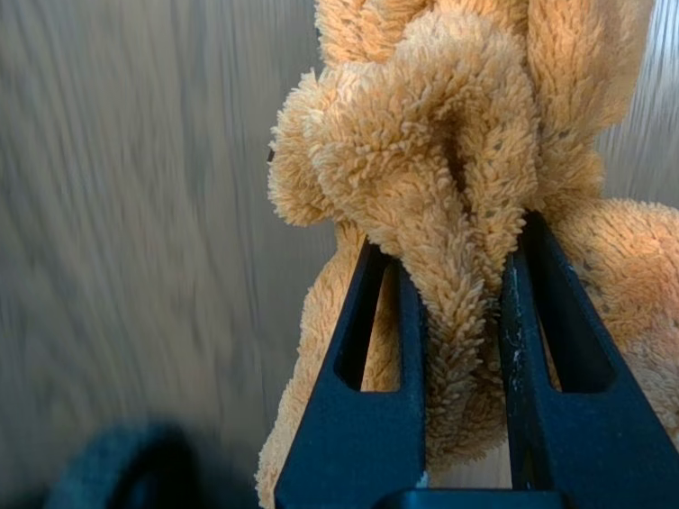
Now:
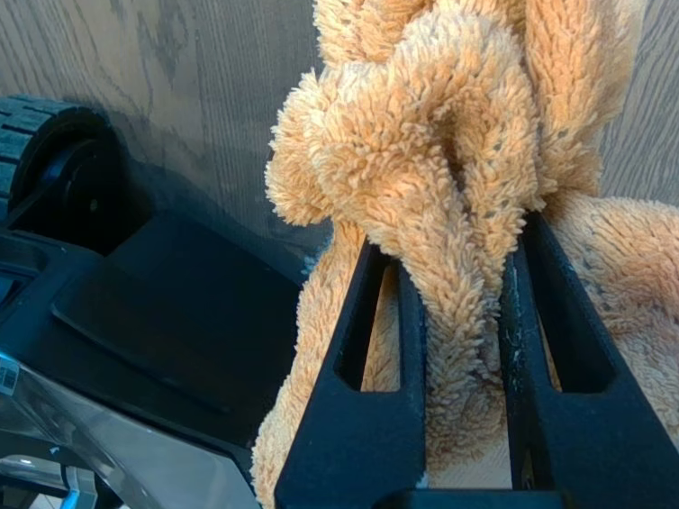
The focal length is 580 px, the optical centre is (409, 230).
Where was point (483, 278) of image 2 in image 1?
moved
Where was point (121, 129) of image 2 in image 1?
[195, 441]
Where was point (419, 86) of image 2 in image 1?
moved
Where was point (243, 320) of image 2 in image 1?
out of view
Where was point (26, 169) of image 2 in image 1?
[116, 499]
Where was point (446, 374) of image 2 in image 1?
moved
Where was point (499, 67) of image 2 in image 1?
moved
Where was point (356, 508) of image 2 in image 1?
on the gripper
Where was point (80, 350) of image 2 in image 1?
out of view
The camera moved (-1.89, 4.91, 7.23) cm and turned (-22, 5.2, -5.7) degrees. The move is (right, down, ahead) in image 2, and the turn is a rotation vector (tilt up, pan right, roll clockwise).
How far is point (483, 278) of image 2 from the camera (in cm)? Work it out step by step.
Match in image 1: it moved, so can't triangulate
Estimated depth ≈ 10.1 cm
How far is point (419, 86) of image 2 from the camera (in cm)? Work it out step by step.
Match in image 1: it moved, so can't triangulate
Estimated depth ≈ 8.6 cm
